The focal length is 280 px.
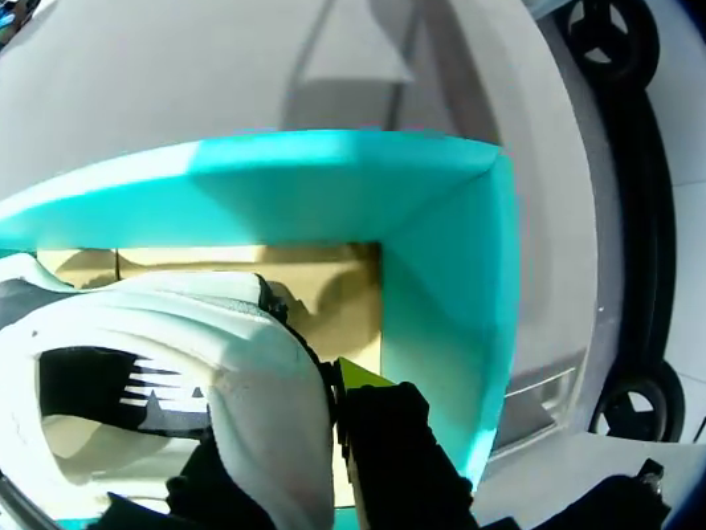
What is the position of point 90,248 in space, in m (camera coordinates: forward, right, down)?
(0.156, -0.216, -0.012)

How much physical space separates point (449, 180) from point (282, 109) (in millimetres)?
174

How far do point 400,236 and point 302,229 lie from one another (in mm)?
53

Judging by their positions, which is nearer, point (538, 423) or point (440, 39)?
point (440, 39)

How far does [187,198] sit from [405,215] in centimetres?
8.5

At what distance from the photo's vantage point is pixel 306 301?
194 millimetres

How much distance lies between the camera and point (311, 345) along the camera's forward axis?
0.20m

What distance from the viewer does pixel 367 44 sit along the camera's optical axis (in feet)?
0.65

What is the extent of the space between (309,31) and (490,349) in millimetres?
277

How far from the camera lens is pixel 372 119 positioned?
0.20 m

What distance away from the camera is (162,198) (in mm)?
69

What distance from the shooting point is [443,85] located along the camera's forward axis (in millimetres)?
209

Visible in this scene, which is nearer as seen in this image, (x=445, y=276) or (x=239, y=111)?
(x=445, y=276)

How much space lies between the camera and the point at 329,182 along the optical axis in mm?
73

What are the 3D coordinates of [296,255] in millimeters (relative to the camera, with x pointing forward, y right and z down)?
(191, -39, -7)

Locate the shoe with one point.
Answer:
(155, 379)

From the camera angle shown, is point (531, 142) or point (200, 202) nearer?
point (200, 202)

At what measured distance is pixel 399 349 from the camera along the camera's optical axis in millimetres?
160
